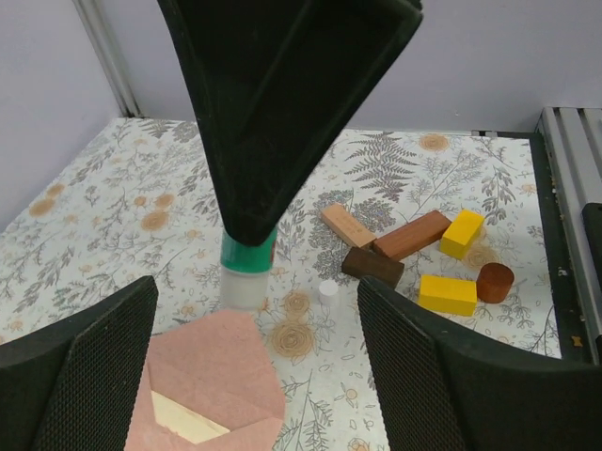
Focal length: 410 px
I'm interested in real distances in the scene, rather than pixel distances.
Checking: how far is the spot at [18, 32] from the spot at [71, 23]?
11.4 cm
Checking: how far is the spot at [397, 297] from the spot at [182, 246]?
42.0 cm
Checking: how far is the spot at [176, 284] from the spot at [242, 132]?
38.2 cm
Which is the far one, the spot at [47, 233] or the spot at [176, 284]?
The spot at [47, 233]
Depth estimate for the spot at [71, 23], please.
64.9 cm
How far is the spot at [18, 32] from where the picture was taken?
55.5 cm
Estimate the camera's range to the spot at [182, 246].
50.3 cm
Camera distance of the spot at [397, 297]?
12.3 cm
